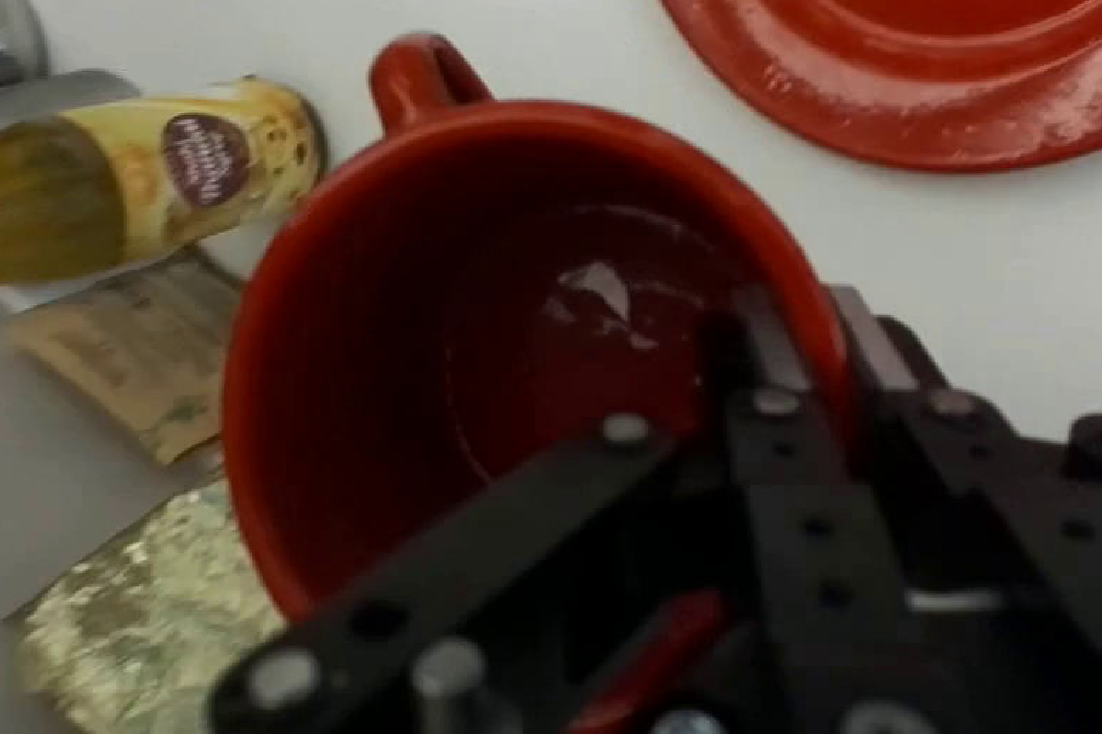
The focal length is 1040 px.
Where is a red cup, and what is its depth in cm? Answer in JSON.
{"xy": [498, 270], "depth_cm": 21.3}
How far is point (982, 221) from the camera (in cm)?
41.2
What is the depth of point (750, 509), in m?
0.10
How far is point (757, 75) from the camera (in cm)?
42.5
